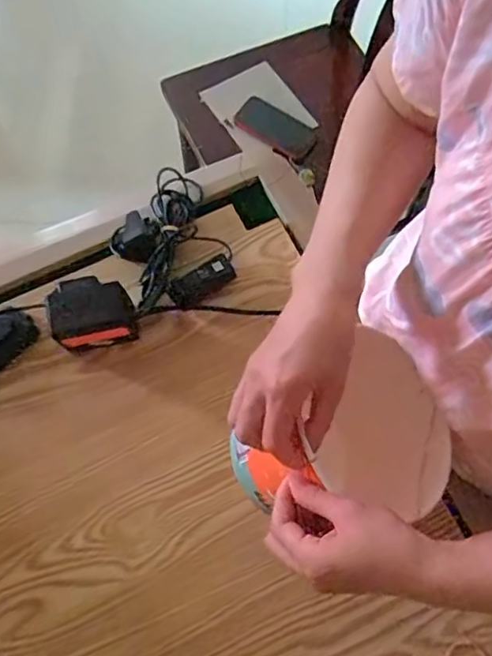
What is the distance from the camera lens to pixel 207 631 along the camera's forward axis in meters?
0.529

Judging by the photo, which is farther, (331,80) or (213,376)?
(331,80)

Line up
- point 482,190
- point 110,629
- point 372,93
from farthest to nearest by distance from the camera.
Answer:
point 110,629
point 372,93
point 482,190

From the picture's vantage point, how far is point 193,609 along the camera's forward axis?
21.09 inches

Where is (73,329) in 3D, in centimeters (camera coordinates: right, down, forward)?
(-17.6, 0.2, 58.3)

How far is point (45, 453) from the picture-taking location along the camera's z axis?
1.956 ft

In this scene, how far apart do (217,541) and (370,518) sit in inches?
9.18

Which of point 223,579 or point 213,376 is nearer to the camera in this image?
point 223,579

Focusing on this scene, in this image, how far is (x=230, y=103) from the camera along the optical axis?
1.126 m

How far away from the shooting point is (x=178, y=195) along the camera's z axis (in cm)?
67.8

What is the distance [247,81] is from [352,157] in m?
0.797

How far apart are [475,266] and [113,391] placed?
41.3 centimetres

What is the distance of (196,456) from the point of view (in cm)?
58.7

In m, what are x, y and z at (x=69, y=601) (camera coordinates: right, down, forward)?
(-0.170, 0.265, 0.545)

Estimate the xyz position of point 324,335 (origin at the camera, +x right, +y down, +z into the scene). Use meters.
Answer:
(0.053, 0.005, 0.375)

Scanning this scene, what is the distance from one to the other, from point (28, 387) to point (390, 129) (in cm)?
45.3

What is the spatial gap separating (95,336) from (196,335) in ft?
0.356

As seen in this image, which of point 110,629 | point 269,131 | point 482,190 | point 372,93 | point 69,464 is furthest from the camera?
point 269,131

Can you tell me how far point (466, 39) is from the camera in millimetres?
291

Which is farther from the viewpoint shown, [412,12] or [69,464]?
[69,464]

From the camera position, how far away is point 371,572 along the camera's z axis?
1.184ft

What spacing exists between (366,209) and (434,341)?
0.113 m

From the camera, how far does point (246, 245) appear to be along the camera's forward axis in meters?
0.660
